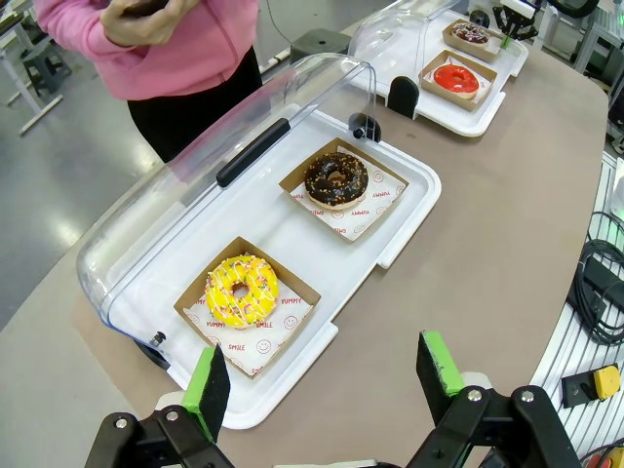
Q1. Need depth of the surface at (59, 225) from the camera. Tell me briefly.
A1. The surface at (59, 225) is at a depth of 165.5cm.

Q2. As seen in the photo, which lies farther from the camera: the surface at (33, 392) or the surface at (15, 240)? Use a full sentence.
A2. Between the surface at (33, 392) and the surface at (15, 240), the one lying at greater depth is the surface at (15, 240).

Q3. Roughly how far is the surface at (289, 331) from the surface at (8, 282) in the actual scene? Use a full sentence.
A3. The actual distance between the surface at (289, 331) and the surface at (8, 282) is close to 204.8cm.

